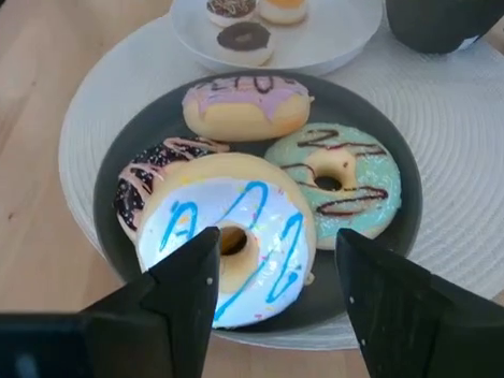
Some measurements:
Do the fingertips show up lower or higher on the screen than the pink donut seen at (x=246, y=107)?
Lower.
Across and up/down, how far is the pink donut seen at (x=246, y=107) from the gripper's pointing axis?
Left: 1.1 cm / up: 3.1 cm.
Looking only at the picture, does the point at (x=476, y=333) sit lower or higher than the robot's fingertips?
Lower.
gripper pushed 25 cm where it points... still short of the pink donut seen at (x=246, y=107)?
No.
